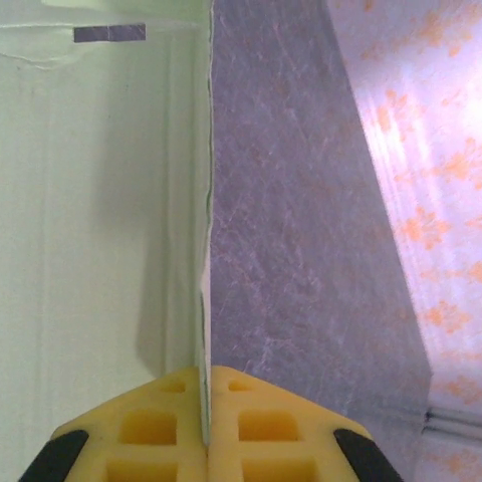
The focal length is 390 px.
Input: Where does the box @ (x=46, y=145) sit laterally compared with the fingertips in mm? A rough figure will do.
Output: left: 66 millimetres
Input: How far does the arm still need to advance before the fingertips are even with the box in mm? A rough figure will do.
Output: approximately 92 millimetres
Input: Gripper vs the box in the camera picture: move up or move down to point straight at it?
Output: up
